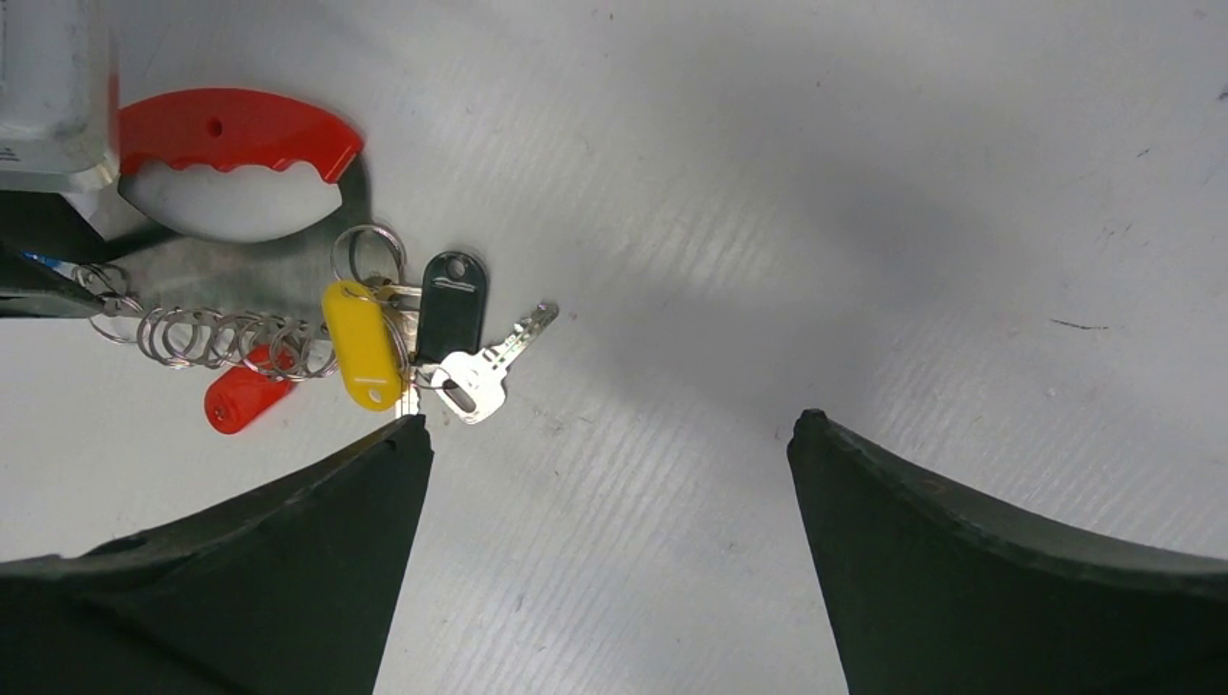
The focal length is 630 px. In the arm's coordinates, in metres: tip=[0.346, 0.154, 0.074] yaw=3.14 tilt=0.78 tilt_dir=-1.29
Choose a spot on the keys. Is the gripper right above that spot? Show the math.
Keys: pixel (471, 380)
Where the gripper would land: (660, 383)
Offset right in the picture ≈ -0.068 m
Offset up in the picture ≈ -0.001 m
Picture right, in the arm's axes = (cos(yaw), sin(yaw)) = (cos(3.14), sin(3.14)) = (-1.000, 0.002)
Picture up, in the arm's axes = (-sin(yaw), cos(yaw)) = (-0.002, -1.000)
Move = offset right × picture right + offset up × picture up = -0.068 × (-1.000, 0.002) + (-0.001) × (-0.002, -1.000) = (0.068, 0.001) m
Target = tip + move = (0.346, 0.154) + (0.068, 0.001) = (0.414, 0.155) m
Length of the move = √(0.068² + 0.001²) = 0.068 m
Lined up (within 0.02 m)? 0.068 ≥ 0.02, so no
